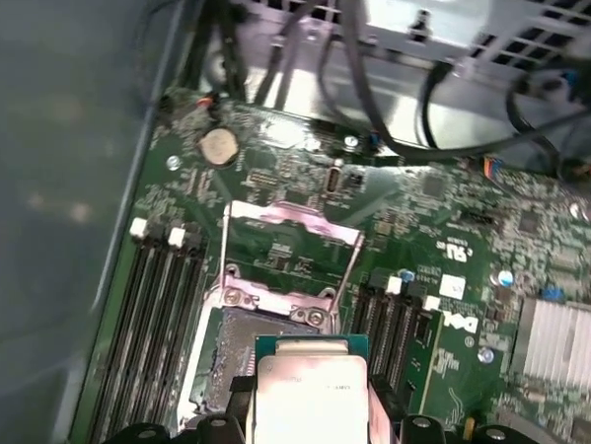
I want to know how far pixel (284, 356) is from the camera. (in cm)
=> The depth is 14.9 centimeters.
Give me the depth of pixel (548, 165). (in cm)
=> The depth is 24.0 centimeters.
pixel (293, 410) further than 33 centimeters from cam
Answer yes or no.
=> no
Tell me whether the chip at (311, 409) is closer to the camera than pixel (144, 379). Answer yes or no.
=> yes
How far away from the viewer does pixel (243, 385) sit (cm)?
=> Around 13.8 centimeters.
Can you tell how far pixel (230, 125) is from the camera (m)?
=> Its depth is about 0.224 meters.
